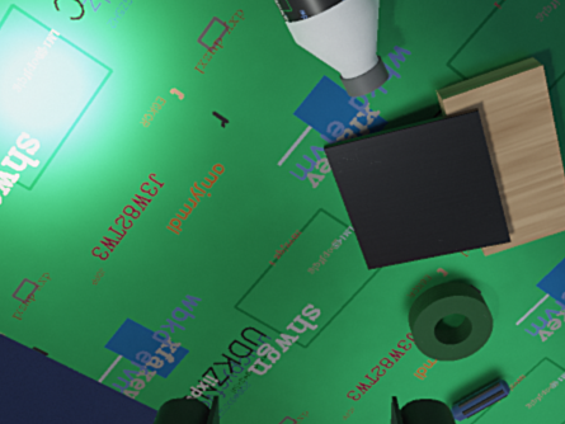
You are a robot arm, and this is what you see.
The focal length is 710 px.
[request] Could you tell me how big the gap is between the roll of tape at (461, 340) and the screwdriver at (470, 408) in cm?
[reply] ~5.2 centimeters
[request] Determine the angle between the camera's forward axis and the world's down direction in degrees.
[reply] ~29°
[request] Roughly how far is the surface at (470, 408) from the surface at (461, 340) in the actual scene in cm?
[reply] ~8.1 centimeters
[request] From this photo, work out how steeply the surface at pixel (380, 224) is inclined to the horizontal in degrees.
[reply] ~12°
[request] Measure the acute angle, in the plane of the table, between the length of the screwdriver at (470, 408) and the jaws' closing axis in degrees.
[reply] ~36°
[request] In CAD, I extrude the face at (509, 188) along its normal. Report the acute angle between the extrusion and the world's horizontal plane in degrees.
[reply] ~90°
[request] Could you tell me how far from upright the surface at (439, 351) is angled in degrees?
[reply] ~89°
